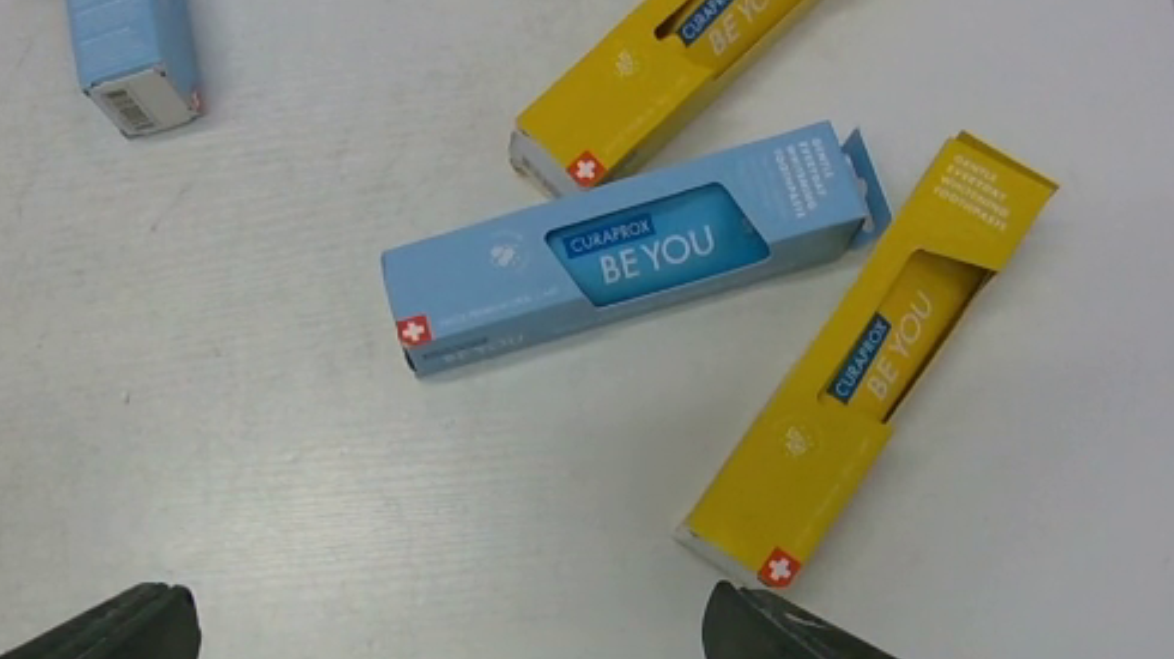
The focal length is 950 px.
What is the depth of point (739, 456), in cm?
29.4
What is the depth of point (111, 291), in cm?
36.4
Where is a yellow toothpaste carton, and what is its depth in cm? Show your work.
Pixel: (815, 439)
Opposite edges: (726, 570), (1012, 158)
Apparent size = √((1012 − 726)² + (570 − 158)²) = 502 px
Actual size ≈ 16.3 cm
Distance = focal length × actual size ÷ apparent size = 950 × 16.3 ÷ 502 = 30.8 cm
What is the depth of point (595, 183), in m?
0.32
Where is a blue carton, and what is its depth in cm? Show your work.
Pixel: (712, 224)
Opposite edges: (394, 316), (876, 177)
Apparent size = √((876 − 394)² + (316 − 177)²) = 502 px
Actual size ≈ 17.0 cm
Distance = focal length × actual size ÷ apparent size = 950 × 17.0 ÷ 502 = 32.2 cm
